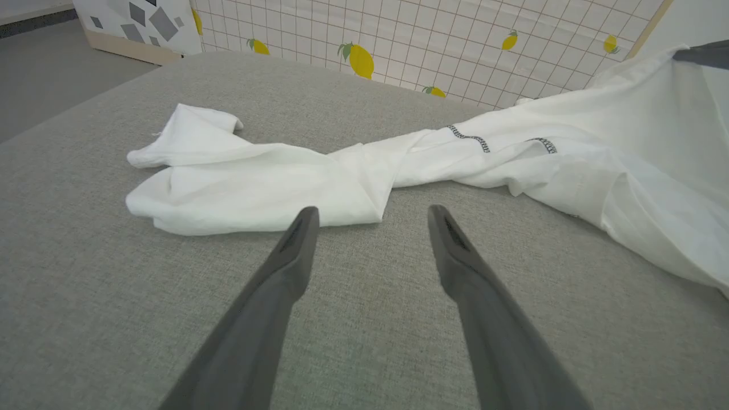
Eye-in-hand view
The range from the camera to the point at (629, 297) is 178mm.
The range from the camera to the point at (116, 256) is 154mm.
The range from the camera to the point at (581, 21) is 646mm.
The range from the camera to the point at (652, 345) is 158mm.
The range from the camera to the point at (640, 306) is 175mm.
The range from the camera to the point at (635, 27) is 625mm.
